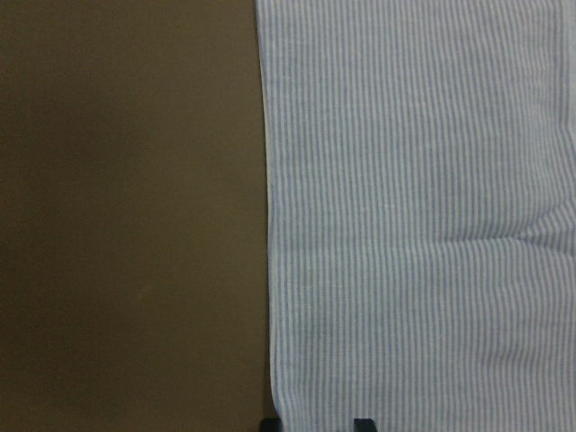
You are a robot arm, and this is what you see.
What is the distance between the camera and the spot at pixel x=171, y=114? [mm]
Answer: 167 millimetres.
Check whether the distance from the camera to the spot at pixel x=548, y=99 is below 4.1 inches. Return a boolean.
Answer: False
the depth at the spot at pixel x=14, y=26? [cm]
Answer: 16.5 centimetres.
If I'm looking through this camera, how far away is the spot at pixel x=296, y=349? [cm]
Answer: 16.1 centimetres.
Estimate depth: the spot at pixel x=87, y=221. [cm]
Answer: 16.0 centimetres.
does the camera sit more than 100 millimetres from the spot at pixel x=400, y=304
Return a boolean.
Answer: True
